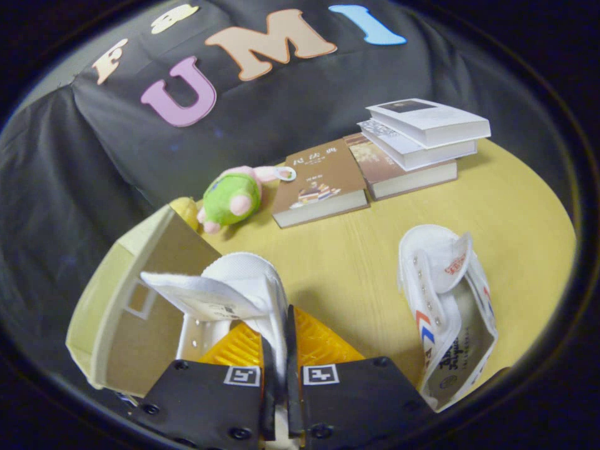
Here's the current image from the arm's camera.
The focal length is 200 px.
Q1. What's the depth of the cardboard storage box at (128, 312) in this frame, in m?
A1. roughly 0.11 metres

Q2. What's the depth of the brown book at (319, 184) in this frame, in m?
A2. roughly 0.37 metres

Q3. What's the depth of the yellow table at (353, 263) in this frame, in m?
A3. roughly 0.26 metres

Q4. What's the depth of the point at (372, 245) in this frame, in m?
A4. roughly 0.27 metres

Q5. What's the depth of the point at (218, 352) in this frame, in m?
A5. roughly 0.08 metres

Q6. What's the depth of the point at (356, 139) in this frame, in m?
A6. roughly 0.48 metres

